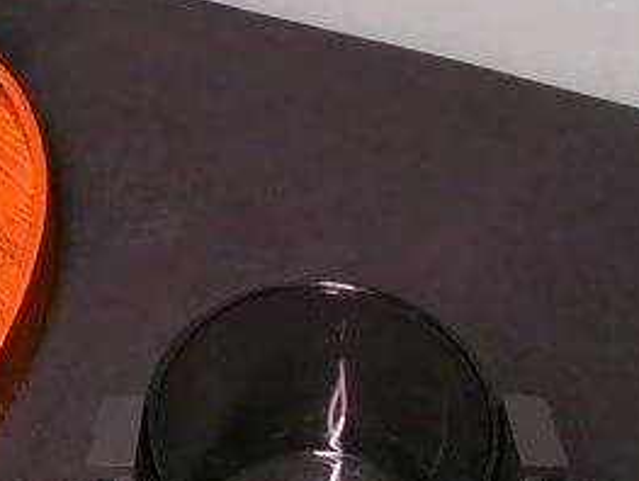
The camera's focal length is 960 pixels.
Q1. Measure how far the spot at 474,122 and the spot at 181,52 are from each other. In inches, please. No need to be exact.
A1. ~5 in

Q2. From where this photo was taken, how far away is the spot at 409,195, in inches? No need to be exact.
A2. 12 in, roughly.

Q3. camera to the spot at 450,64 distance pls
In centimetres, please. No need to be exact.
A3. It's 37 cm away.

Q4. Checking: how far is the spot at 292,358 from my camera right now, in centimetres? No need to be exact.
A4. Looks like 21 cm.

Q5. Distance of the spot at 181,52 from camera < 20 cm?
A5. No.

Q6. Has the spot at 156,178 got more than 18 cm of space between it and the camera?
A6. Yes.

